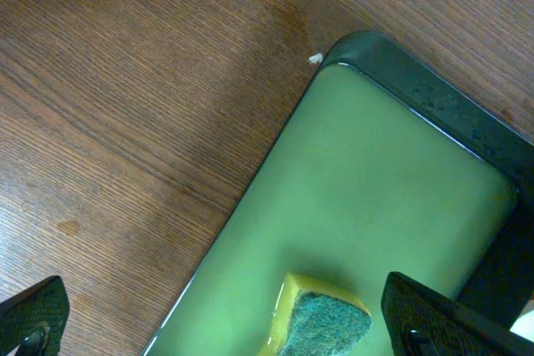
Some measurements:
1. Tell me the distance from the viewpoint to the dark green tray at (385, 169).
(1) 14 centimetres
(2) 22 centimetres
(2)
2. Measure how far the sponge at (320, 321) is from the gripper's fingertips.
(1) 7 centimetres
(2) 13 centimetres
(3) 24 centimetres
(4) 4 centimetres
(2)
3. For alignment with the dark green tray at (385, 169), what lateral step should the arm take?
(1) right by 11 centimetres
(2) left by 11 centimetres
(1)
